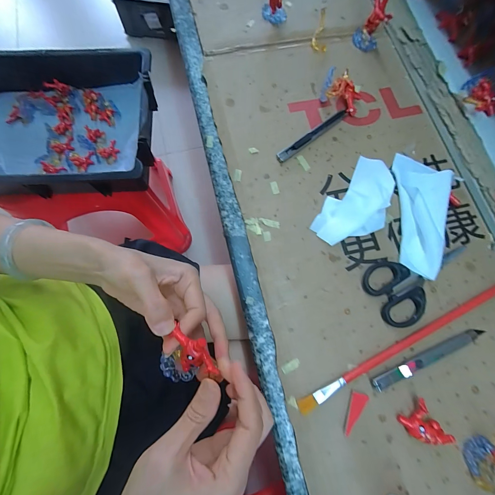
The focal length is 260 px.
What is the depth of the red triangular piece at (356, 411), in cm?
24.3
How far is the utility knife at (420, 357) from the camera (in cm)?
25.7
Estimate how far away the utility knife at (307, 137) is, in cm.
32.3
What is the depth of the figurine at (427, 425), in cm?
24.0
